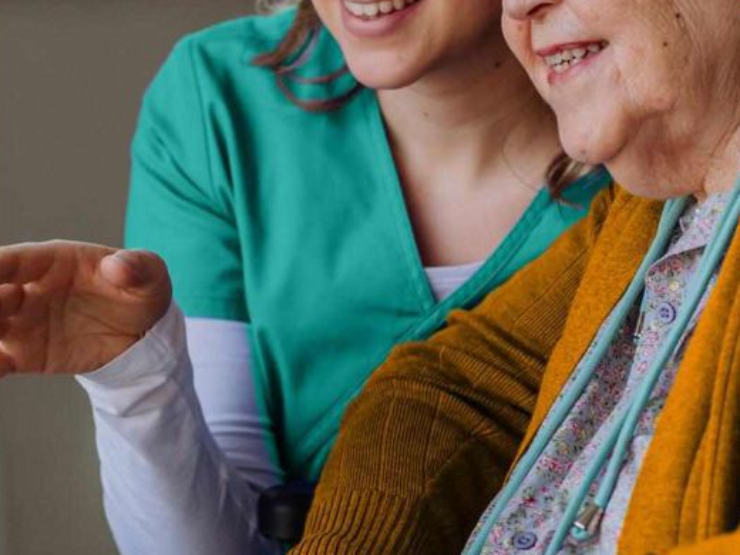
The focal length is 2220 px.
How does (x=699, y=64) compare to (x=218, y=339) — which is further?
(x=218, y=339)

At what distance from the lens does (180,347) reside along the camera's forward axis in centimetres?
143

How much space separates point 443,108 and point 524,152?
66mm

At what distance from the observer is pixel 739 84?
1215 mm

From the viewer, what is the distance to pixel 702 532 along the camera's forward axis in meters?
1.08

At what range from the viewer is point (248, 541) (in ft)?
5.11

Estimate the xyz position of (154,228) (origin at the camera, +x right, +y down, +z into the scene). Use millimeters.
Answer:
(-160, -36, 1643)

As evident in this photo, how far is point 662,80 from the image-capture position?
1.19 meters

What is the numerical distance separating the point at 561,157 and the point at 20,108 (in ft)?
4.21

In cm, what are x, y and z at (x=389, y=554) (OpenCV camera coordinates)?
(1, 17, 137)

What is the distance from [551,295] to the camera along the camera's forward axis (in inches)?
57.8

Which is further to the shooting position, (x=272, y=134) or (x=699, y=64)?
(x=272, y=134)

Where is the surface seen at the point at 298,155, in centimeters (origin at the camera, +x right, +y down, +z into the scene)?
(-5, -9, 160)

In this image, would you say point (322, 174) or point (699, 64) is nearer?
point (699, 64)

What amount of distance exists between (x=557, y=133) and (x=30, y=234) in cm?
128

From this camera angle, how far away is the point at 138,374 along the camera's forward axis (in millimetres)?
1405

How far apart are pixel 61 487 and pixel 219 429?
1.21m

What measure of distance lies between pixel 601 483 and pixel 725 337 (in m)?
0.16

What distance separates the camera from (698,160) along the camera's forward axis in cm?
125

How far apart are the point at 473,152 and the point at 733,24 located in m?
0.41

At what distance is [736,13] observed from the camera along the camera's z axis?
46.9 inches
